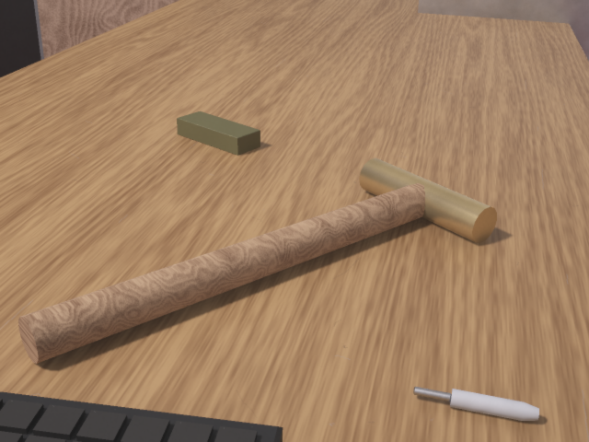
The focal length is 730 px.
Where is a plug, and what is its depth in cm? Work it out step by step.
Location: (483, 403)
Edge pixels: (413, 390), (539, 414)
Size in pixels = sqrt((539 - 413)**2 + (414 - 390)**2) = 128 px
True size ~ 5.8 cm
Distance from the camera = focal length * true size / size in pixels = 730 * 5.8 / 128 = 33.1 cm
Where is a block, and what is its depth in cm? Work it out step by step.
Location: (219, 133)
Edge pixels: (177, 120), (260, 146)
Size in pixels = sqrt((260 - 177)**2 + (146 - 120)**2) = 87 px
True size ~ 8.3 cm
Distance from the camera = focal length * true size / size in pixels = 730 * 8.3 / 87 = 69.6 cm
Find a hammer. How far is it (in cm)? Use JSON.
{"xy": [254, 260], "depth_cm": 43.2}
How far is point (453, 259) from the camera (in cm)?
48.1
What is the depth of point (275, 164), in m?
0.62
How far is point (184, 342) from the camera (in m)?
0.39
